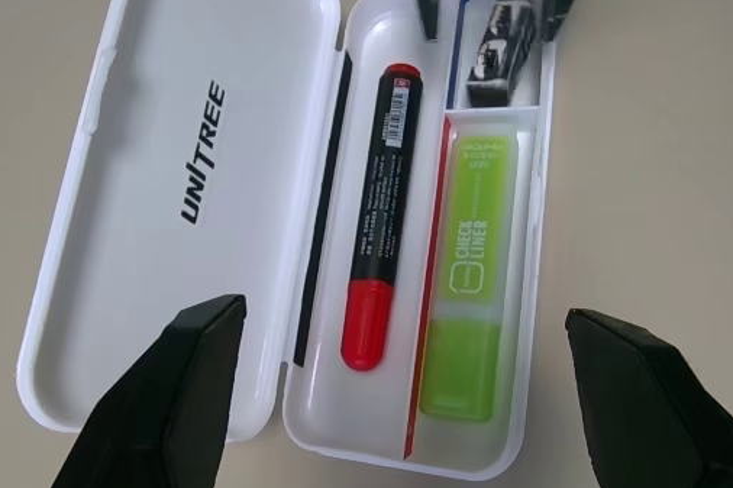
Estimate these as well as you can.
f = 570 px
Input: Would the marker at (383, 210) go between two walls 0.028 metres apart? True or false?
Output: True
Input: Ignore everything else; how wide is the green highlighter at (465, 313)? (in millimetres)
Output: 24 millimetres
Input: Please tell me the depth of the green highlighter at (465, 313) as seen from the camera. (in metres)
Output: 0.201 metres
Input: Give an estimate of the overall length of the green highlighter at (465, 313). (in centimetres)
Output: 10.5 centimetres
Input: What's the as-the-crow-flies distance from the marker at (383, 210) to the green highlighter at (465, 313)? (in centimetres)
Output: 5.1 centimetres
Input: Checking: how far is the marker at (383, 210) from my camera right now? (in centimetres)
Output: 21.9 centimetres
